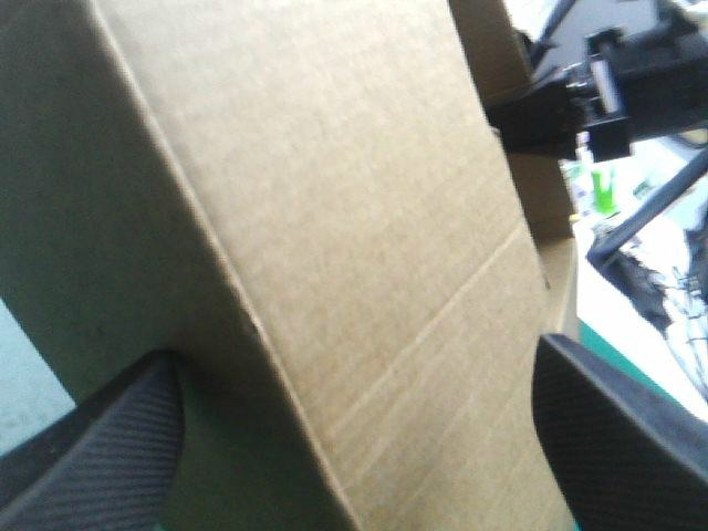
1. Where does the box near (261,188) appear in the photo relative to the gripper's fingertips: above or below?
The box near (261,188) appears above the gripper's fingertips in the photo.
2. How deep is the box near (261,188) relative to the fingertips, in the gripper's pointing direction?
Close to 6 mm.
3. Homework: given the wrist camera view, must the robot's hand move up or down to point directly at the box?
Head up to aim at the box.
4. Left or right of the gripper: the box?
Hmm, left.
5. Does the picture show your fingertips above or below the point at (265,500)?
In the picture, the fingertips are above the point at (265,500).
